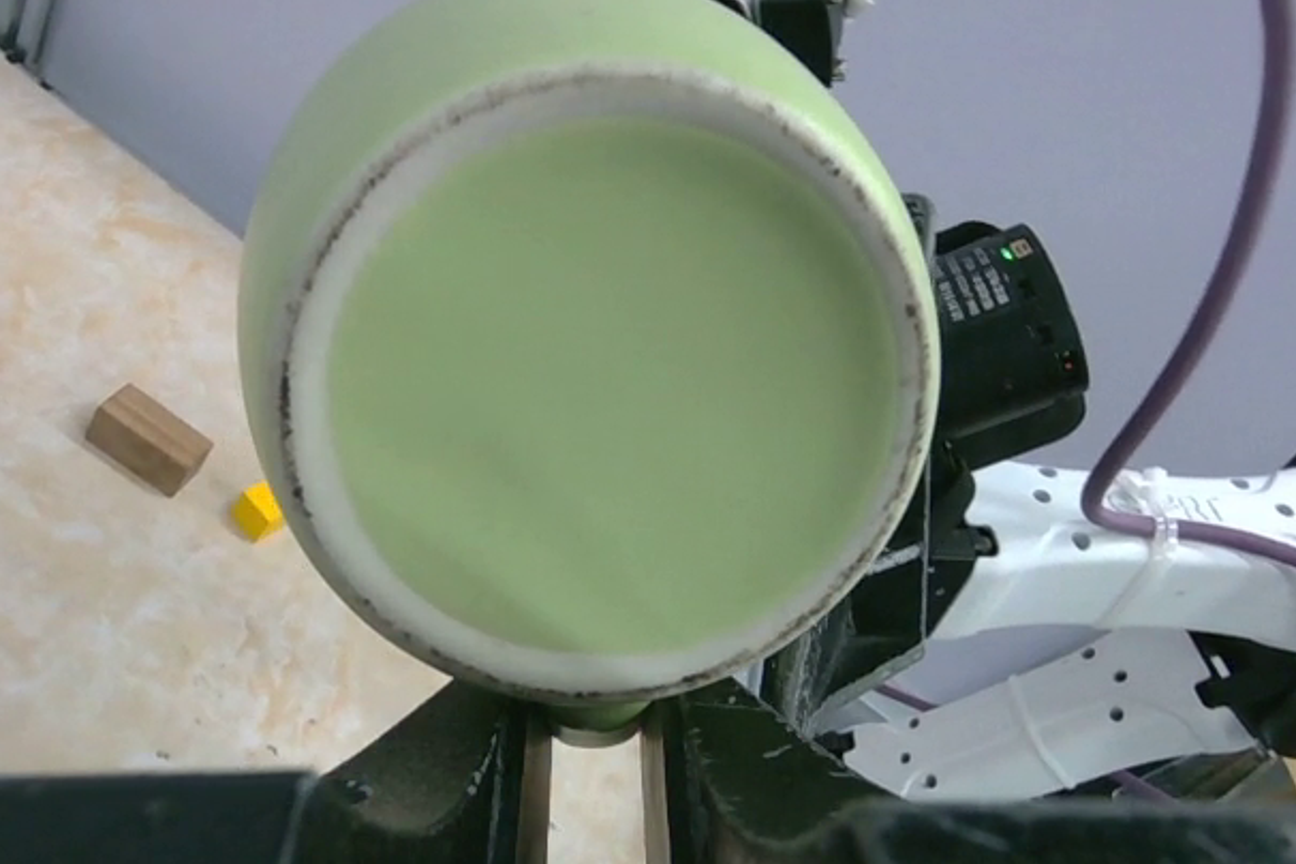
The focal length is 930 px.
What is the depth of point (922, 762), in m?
0.504
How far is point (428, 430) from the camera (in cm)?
7.6
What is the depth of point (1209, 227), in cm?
61.2
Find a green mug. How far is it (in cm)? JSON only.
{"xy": [591, 330], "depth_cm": 7.4}
